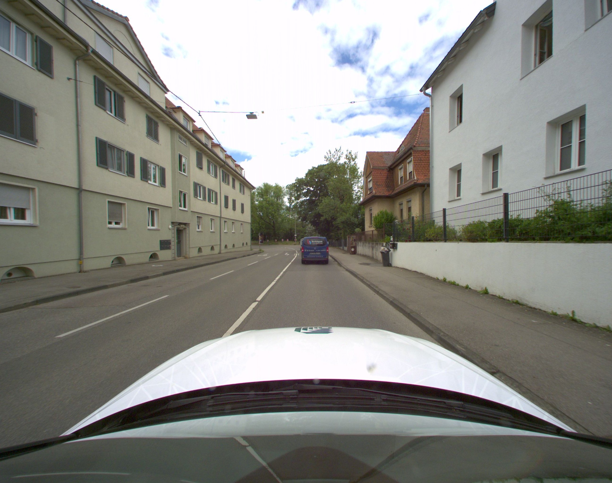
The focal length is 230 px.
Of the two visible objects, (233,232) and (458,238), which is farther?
(233,232)

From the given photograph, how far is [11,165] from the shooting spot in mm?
8021

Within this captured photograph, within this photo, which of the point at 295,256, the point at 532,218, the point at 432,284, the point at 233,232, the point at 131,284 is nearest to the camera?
the point at 532,218

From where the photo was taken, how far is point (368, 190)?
2278cm

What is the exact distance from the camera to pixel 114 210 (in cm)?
1252

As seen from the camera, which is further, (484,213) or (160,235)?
(160,235)

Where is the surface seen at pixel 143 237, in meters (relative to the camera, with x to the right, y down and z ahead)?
(-10.49, -0.14, 14.39)

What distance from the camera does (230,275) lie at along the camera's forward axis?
10.5 metres

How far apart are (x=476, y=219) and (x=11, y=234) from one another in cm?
1627

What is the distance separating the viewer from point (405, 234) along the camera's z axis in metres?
11.5

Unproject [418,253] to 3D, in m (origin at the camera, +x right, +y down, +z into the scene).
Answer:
(4.56, 0.57, 9.67)

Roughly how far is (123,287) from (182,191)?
1234 cm

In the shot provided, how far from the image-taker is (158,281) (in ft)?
30.6

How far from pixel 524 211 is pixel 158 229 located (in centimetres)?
1888

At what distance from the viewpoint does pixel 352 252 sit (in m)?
23.1

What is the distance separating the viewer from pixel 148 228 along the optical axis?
14.9 m

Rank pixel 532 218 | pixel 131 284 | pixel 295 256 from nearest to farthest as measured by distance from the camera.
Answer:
pixel 532 218, pixel 131 284, pixel 295 256

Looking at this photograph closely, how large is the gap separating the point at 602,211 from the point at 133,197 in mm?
18361

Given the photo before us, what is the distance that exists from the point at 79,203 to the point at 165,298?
8.16 metres

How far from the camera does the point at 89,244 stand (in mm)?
10913

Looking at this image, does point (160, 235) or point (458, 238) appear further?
point (160, 235)

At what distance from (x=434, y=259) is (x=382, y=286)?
2.94 meters

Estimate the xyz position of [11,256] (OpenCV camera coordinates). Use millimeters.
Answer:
(-10485, 571, 8040)
